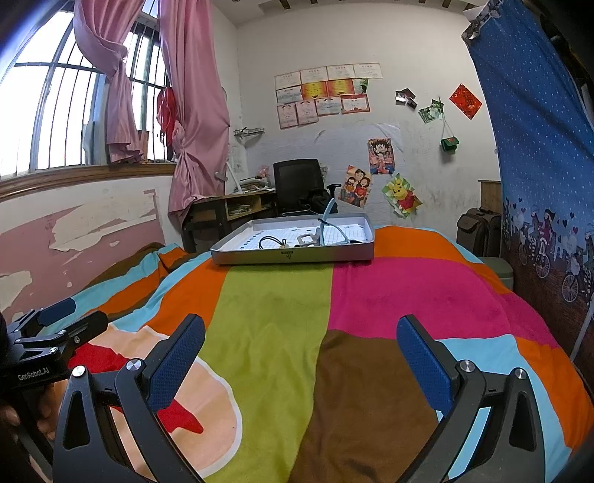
> whats closer to the camera the surface at 373,178 or the surface at 137,335
1) the surface at 373,178
2) the surface at 137,335
2
> Give me the depth of the surface at 416,425.
1) 0.25 metres
2) 0.16 metres
2
> depth from camera for the surface at 168,175
1) 1.86 metres
2) 1.25 metres
3) 0.85 metres
4) 2.76 metres
2
> Work out how far the surface at 416,425 is from the surface at 137,335.
1) 0.23 metres
2) 0.45 metres
3) 0.12 metres
4) 0.89 metres
2
> Tell me the distance between the surface at 152,129 and the surface at 168,175.
1) 0.19 metres
2) 0.70 metres
3) 0.37 metres
3
